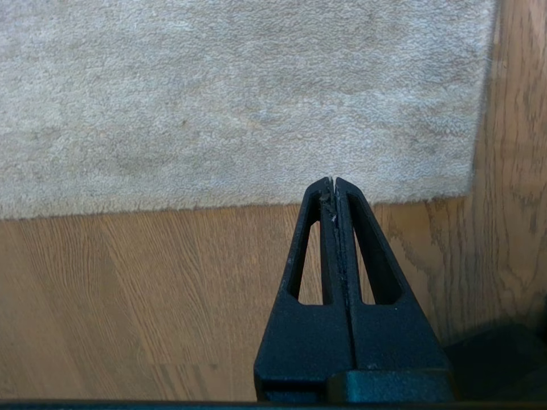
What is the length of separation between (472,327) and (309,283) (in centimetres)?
25.5

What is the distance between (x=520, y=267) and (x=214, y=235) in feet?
1.392

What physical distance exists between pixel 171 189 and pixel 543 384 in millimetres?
448

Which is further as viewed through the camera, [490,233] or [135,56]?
[490,233]

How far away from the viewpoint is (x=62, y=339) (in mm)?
644

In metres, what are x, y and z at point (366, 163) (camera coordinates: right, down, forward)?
(0.110, -0.048, 0.426)

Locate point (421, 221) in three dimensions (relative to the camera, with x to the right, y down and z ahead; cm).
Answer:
(19.5, 2.2, 46.8)

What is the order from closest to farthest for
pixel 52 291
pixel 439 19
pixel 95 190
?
1. pixel 439 19
2. pixel 95 190
3. pixel 52 291

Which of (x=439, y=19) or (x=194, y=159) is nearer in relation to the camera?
(x=439, y=19)

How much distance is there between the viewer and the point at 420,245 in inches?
18.96

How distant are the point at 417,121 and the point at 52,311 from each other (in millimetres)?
620

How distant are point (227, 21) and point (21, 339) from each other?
634 millimetres

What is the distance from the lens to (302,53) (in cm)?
39.7

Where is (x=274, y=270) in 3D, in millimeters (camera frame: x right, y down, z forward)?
(2, 93, 521)

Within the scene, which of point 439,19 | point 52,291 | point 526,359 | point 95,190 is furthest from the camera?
point 52,291

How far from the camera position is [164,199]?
0.489m

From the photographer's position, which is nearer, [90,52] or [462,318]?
[90,52]

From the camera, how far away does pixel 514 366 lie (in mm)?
415

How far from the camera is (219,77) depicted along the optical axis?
41.9cm

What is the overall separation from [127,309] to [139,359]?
106 millimetres

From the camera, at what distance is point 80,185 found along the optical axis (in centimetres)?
50.0

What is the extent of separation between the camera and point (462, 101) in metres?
0.390

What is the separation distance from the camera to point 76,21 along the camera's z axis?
416mm
